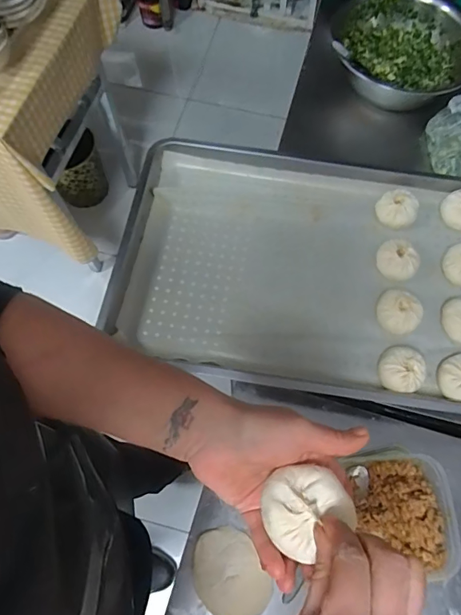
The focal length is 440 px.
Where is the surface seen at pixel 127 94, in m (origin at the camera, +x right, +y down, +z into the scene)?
(-0.467, -0.969, 2.013)

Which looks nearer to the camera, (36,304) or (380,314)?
(36,304)

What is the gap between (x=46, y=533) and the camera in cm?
27.4

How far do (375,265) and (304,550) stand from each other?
48.9 centimetres

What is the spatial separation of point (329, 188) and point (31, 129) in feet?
2.32

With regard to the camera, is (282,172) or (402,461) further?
(282,172)

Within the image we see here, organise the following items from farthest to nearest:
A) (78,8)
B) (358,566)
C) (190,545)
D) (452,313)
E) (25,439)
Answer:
(78,8), (452,313), (190,545), (25,439), (358,566)

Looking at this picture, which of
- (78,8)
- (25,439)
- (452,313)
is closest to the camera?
(25,439)

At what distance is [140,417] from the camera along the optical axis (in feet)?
1.09

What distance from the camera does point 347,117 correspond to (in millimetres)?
871

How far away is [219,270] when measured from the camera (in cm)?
70.1

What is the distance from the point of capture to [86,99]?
1238mm

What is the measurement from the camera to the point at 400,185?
0.73 meters

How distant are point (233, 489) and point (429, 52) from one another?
2.977 ft

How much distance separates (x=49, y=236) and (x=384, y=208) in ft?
3.16

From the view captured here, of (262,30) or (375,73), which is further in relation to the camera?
(262,30)

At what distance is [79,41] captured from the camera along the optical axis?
1.08m

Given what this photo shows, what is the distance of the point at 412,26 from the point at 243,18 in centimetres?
148.3

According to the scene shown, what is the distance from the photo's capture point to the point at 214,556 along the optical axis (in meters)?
0.54

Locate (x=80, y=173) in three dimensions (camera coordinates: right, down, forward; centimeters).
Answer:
(-50.7, -45.2, 150.7)

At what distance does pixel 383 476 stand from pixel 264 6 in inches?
87.07

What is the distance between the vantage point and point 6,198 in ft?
3.80

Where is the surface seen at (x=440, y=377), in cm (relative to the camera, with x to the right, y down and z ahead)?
(29.9, 9.9, 61.0)
